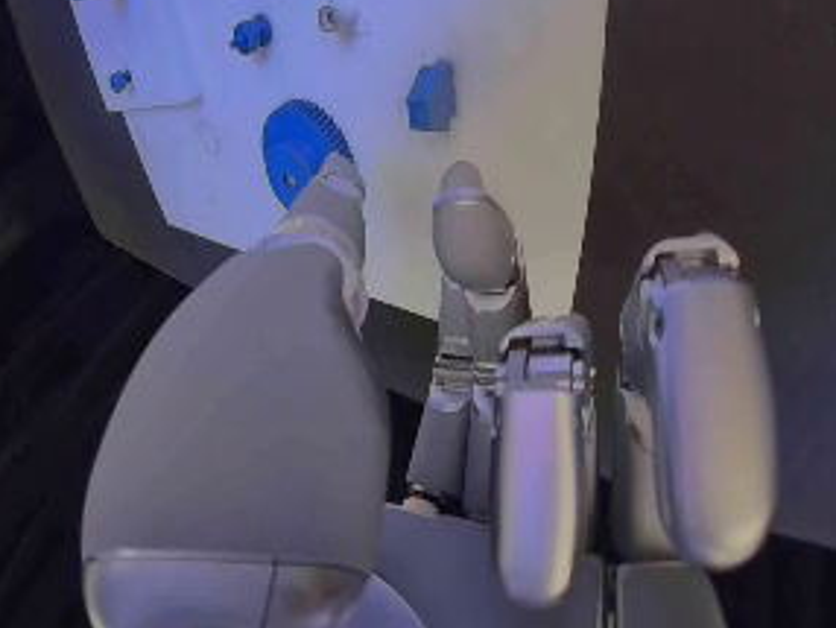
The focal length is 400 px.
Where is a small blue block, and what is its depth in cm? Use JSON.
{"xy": [431, 106], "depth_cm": 13.7}
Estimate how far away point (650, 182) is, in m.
0.135
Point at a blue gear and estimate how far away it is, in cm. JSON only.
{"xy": [299, 135], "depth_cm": 19.2}
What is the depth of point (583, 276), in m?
0.172
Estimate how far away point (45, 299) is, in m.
0.819
